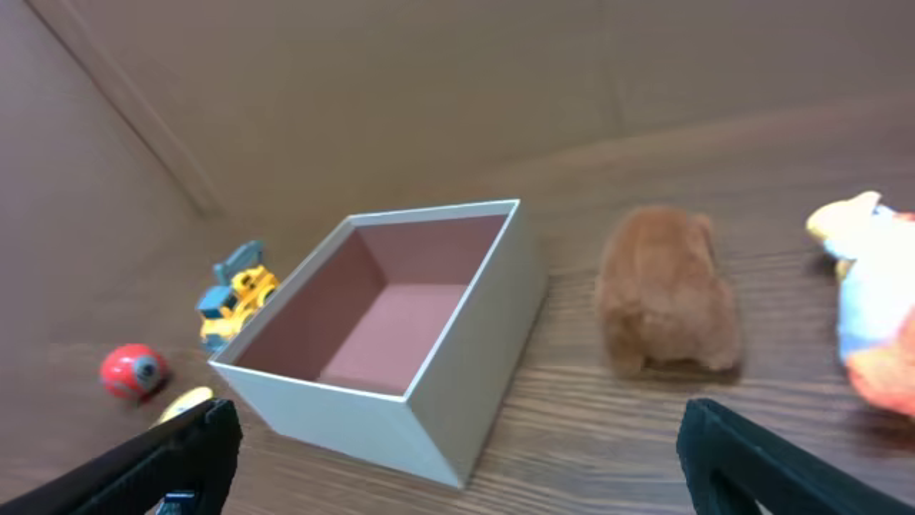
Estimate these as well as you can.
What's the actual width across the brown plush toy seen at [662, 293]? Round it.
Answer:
3 inches
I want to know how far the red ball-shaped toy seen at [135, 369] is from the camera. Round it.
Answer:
19 inches
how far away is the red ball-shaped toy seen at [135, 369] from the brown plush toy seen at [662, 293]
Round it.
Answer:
20 inches
